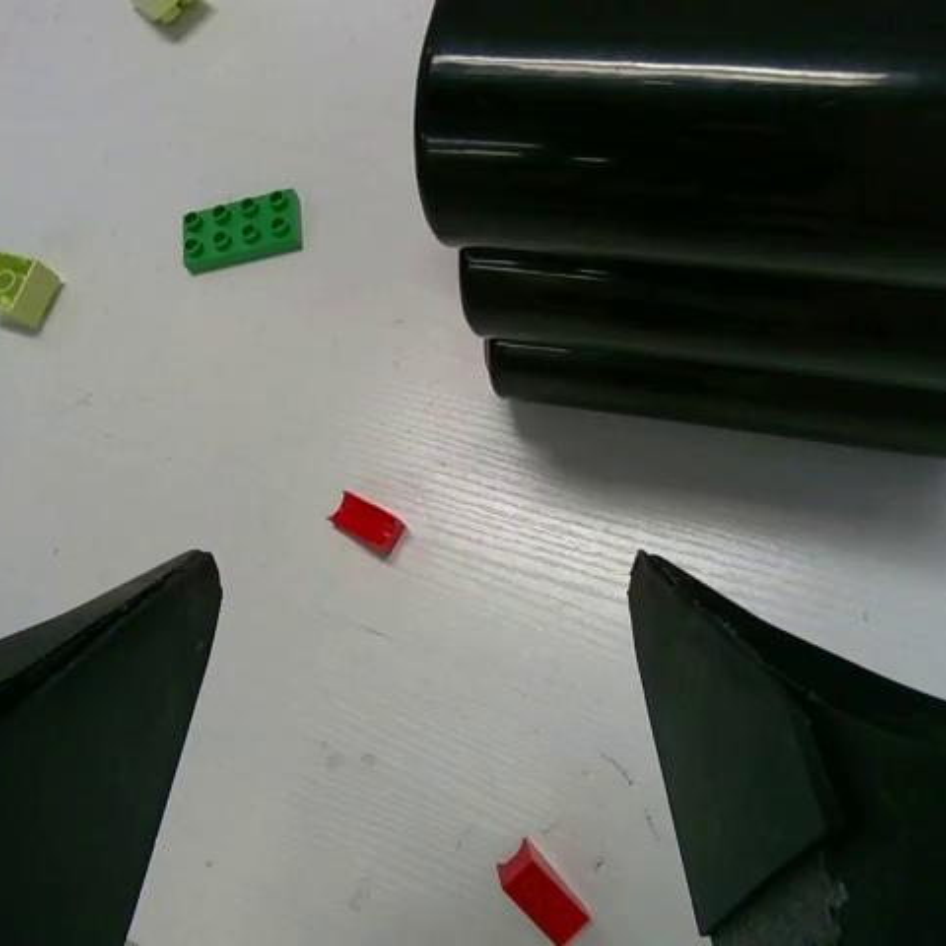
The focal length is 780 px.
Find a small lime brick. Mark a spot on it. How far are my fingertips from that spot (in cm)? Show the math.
Where the fingertips would meet: at (423, 570), depth ≈ 14.9 cm
Small lime brick: at (14, 286), depth ≈ 41.1 cm
Forward = object depth - fingertip depth = 41.1 - 14.9 = 26.2 cm
Right of the fingertips ≈ -23.1 cm
Down from the fingertips ≈ -12.3 cm
Distance = √(forward² + right² + down²) = √(26.2² + (-23.1)² + (-12.3)²) = 37.0 cm
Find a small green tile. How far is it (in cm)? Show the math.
Pixel: (255, 227)
Edges: (184, 244), (299, 218)
Size in pixels = √((299 - 184)² + (244 - 218)²) = 118 px
True size ≈ 6.4 cm
Distance = focal length · true size / size in pixels = 780 · 6.4 / 118 = 42.3 cm
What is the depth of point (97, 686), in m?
0.10
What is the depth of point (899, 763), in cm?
6.0
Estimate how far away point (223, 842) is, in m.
0.33
